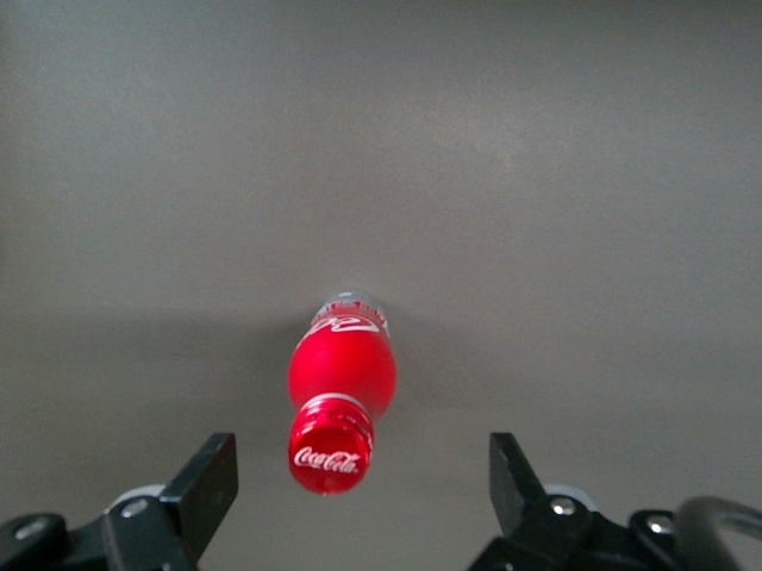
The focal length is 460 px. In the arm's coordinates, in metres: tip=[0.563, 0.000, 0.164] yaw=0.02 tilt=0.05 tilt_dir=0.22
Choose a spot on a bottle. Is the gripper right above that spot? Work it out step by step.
Bottle: at (342, 371)
Going straight down, the gripper lands at: (357, 443)
Offset right in the image ≈ -0.006 m
Offset up in the image ≈ 0.019 m
Image right, in the arm's axes = (cos(yaw), sin(yaw)) = (cos(0.02), sin(0.02)) = (1.000, 0.020)
Image up, in the arm's axes = (-sin(yaw), cos(yaw)) = (-0.020, 1.000)
Move = offset right * image right + offset up * image up = -0.006 * (1.000, 0.020) + 0.019 * (-0.020, 1.000) = (-0.006, 0.019) m
Target = tip + move = (0.563, 0.000) + (-0.006, 0.019) = (0.557, 0.019) m
Length of the move = sqrt((-0.006)^2 + 0.019^2) = 0.01992 m
Lined up (within 0.02 m)? 0.01992 < 0.02, so yes
